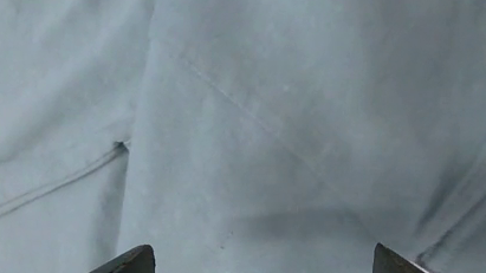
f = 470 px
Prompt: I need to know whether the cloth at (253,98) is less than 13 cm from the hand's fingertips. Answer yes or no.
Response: Yes

